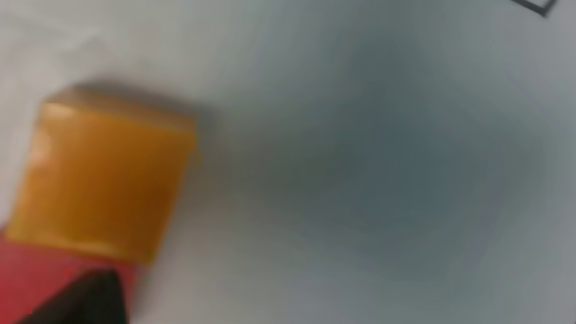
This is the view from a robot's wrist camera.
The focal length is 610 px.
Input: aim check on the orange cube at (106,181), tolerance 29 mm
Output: No.
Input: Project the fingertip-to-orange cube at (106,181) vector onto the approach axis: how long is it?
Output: 55 mm.
